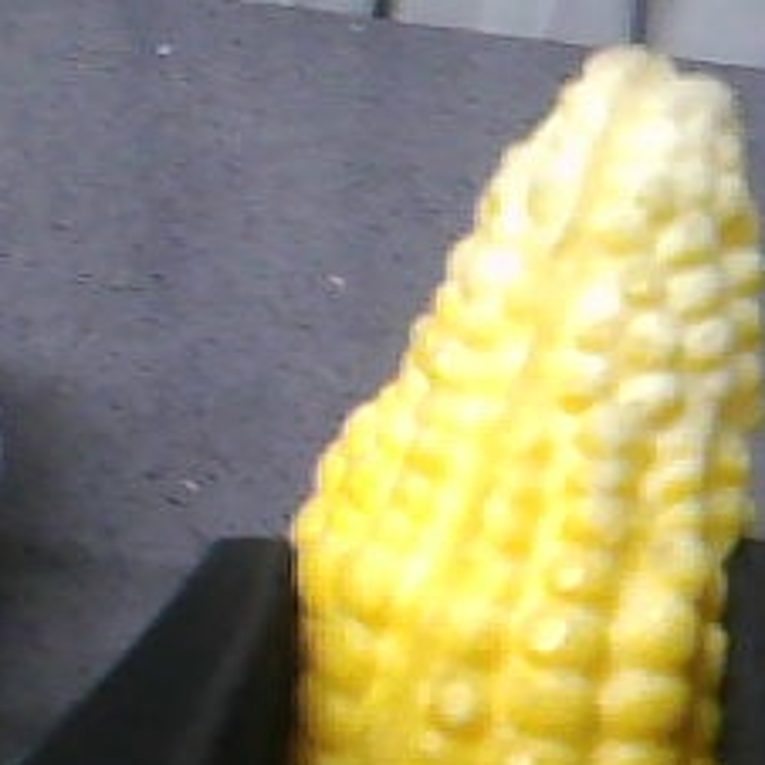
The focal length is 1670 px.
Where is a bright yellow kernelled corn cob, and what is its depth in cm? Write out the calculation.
Location: (522, 519)
Endpoints: (300, 574), (723, 588)
Size in the image = √((723 − 300)² + (588 − 574)²) = 423 px
Physical size ≈ 2.6 cm
Distance from the camera = focal length × physical size / size in the image = 1670 × 2.6 / 423 = 10.3 cm
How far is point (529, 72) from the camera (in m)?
0.778
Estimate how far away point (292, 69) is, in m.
0.765
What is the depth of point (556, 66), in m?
0.791
